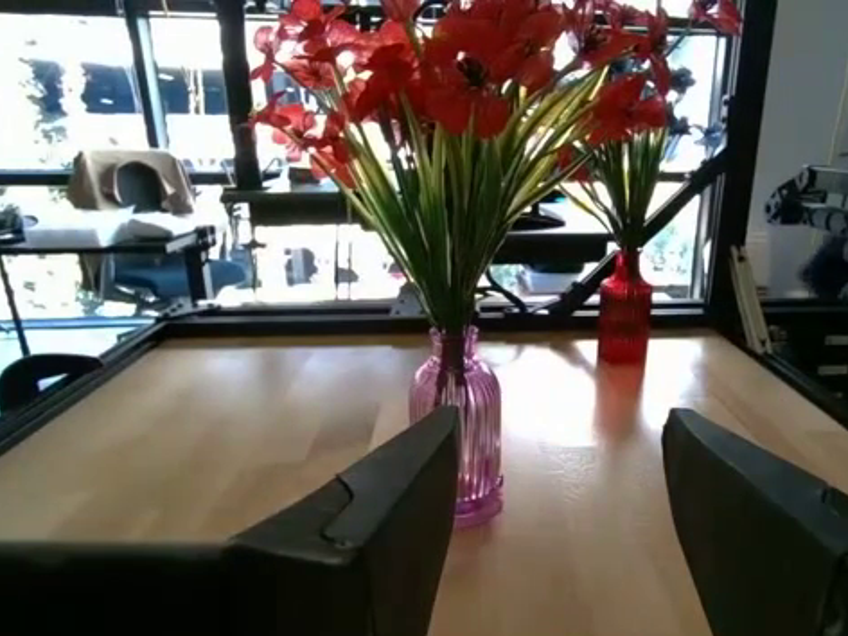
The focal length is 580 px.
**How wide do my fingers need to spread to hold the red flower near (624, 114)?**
approximately 3.5 centimetres

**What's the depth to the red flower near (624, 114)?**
approximately 28.3 centimetres

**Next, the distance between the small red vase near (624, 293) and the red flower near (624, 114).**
approximately 40.7 centimetres

